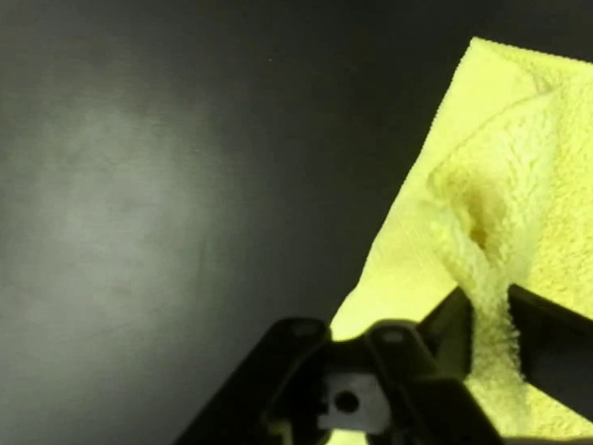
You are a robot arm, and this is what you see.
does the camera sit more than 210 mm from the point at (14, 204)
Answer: yes
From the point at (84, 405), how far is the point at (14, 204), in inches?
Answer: 4.3 in
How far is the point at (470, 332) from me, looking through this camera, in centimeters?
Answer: 14.5 cm
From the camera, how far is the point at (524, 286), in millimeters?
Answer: 163 mm
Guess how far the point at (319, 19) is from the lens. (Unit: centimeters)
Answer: 25.8 cm
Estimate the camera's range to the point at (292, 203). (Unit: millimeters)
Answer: 274 mm
